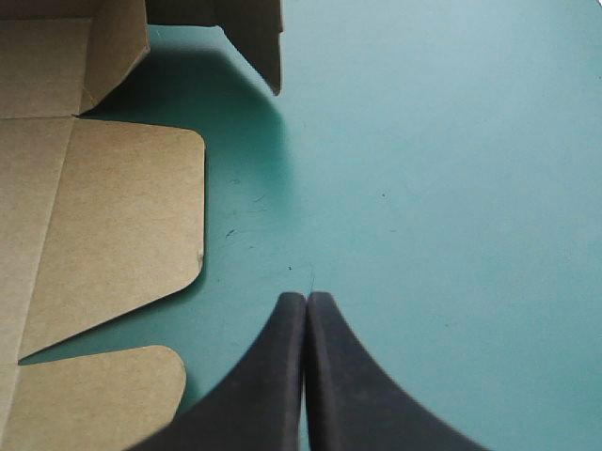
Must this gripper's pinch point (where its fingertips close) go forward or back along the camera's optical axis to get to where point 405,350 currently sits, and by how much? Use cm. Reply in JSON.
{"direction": "forward", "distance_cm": 12.1}

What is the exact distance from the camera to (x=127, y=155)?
31.2cm

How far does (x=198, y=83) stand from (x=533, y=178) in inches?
9.92

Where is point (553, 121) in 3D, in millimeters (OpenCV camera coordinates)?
(183, -59, 339)

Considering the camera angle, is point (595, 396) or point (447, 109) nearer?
point (595, 396)

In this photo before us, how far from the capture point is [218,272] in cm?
26.6

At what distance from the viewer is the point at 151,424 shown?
8.43 inches

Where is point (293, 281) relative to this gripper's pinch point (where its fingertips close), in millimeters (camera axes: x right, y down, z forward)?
(-5, 12, 142)

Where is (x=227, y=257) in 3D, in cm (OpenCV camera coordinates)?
(-4.3, 3.2, 27.3)

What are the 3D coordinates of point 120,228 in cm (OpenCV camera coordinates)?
(-10.7, 1.5, 27.8)

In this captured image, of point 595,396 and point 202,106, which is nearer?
point 595,396

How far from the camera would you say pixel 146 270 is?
10.37 inches

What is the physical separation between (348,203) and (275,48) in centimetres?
11.0

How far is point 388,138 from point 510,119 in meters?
0.091

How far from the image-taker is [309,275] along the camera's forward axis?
10.51 inches

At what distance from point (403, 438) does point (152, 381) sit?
0.193 metres

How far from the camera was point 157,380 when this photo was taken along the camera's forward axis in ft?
0.743

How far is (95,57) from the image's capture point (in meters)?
0.350

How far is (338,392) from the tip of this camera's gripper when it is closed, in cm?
4.8

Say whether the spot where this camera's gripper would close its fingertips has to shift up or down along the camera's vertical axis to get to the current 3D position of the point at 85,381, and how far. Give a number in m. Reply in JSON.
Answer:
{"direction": "down", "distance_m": 0.053}

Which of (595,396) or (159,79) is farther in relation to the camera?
(159,79)

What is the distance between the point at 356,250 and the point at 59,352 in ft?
0.551

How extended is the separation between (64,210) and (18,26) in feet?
0.639

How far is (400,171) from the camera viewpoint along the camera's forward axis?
0.314 m

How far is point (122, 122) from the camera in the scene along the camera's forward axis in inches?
12.97
